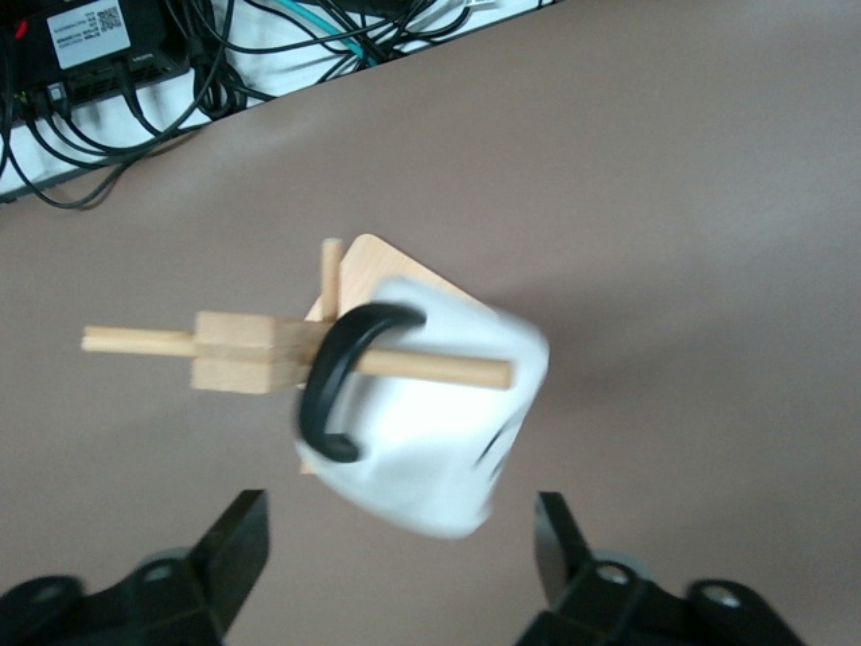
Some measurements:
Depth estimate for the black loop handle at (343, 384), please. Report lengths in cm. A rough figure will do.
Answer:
about 18 centimetres
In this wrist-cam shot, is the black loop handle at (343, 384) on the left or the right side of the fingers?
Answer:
left
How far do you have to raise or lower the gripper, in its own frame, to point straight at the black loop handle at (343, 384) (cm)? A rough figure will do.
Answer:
4 centimetres up
